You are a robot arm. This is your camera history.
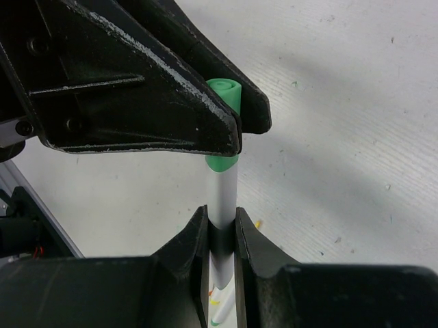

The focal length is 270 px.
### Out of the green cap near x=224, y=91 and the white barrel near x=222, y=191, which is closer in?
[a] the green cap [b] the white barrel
a

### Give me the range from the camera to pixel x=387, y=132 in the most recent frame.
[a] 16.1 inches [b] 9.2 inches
b

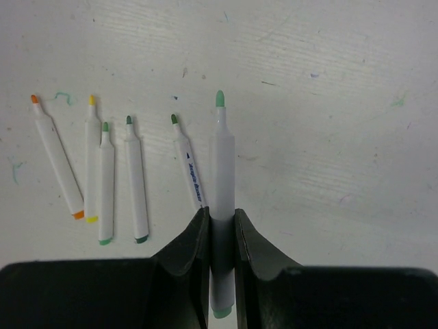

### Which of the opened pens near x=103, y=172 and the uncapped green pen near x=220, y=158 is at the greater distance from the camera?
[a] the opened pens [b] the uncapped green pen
a

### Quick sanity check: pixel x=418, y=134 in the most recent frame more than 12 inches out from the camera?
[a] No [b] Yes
a

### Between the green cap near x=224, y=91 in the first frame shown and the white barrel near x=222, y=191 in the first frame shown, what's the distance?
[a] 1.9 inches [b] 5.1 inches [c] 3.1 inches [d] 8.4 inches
a

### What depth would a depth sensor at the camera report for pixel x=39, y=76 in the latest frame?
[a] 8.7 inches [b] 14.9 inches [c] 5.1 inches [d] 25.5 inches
a

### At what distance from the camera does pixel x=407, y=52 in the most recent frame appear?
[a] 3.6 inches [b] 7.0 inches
b

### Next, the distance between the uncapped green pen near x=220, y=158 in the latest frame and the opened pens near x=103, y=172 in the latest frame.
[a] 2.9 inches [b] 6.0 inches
b

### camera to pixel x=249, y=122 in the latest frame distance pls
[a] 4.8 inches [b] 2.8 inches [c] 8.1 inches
c

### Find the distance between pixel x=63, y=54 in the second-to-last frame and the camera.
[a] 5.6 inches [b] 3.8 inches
b

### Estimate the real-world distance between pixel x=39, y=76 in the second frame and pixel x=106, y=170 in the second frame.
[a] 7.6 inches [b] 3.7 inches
b

